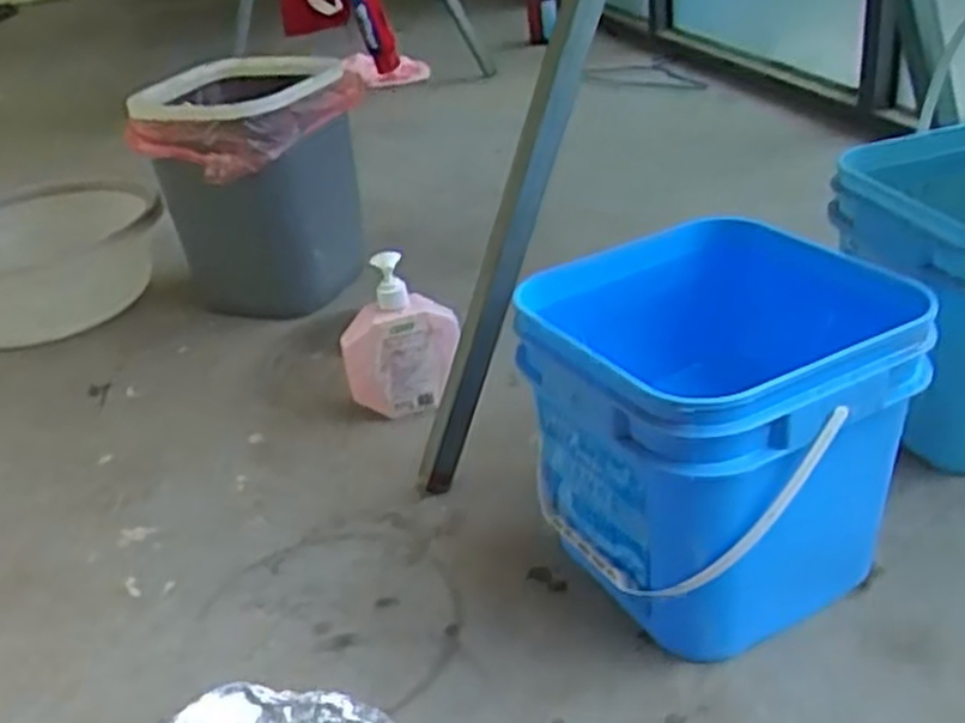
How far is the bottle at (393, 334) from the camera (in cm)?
97.1
